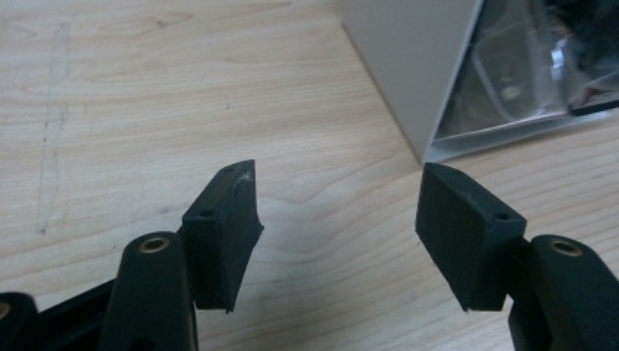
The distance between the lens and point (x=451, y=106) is 14.3 cm.
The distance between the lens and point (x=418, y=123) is 16.3 cm.
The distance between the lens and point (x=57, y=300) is 13.2 cm.
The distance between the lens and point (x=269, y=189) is 16.1 cm.
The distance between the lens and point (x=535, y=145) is 18.4 cm.
